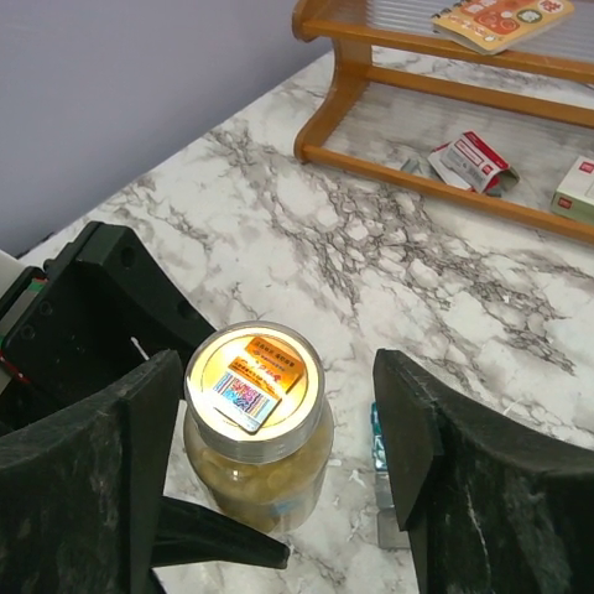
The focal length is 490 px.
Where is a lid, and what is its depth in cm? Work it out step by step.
Position in the image: (281, 421)
Edges: (231, 327), (283, 457)
Span in the image = √((283 - 231)² + (457 - 327)²) = 140 px
Actual span ≈ 4.0 cm
Depth = focal length × actual span / span in the image = 490 × 4.0 / 140 = 14.0 cm
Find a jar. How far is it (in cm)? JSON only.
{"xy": [262, 473], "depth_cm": 15.1}
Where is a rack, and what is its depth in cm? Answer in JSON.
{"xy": [369, 98], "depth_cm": 66.2}
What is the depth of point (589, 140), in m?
0.552
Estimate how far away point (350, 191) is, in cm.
57.9
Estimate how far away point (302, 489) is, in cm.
16.2
